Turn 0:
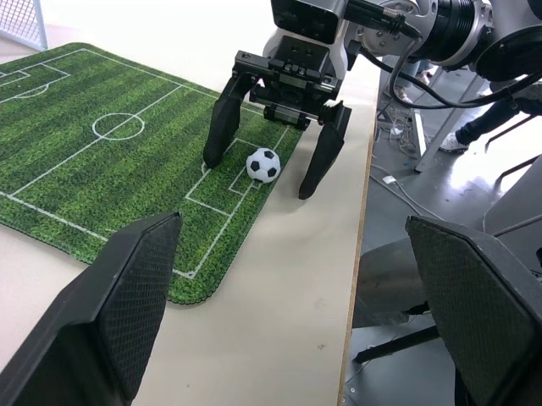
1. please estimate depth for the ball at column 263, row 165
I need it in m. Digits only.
0.212
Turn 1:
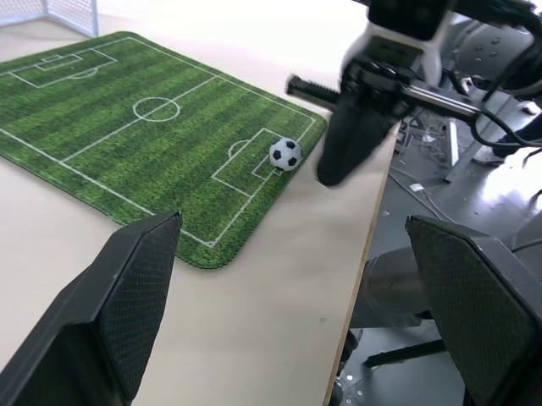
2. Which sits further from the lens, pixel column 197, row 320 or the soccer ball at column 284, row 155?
soccer ball at column 284, row 155
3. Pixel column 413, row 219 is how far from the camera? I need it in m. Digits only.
0.101
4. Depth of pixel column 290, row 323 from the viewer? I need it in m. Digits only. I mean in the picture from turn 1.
0.155
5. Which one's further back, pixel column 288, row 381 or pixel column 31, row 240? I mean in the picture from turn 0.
pixel column 31, row 240
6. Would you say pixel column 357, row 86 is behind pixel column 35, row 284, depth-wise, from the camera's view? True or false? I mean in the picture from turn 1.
True
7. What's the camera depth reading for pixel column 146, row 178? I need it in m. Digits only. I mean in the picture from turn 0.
0.199
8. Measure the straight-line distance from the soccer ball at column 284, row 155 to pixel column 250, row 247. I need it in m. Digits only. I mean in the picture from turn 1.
0.072
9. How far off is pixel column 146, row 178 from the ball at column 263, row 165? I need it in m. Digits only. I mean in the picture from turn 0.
0.072
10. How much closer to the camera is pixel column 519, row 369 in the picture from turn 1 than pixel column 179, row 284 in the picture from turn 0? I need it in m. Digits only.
0.094
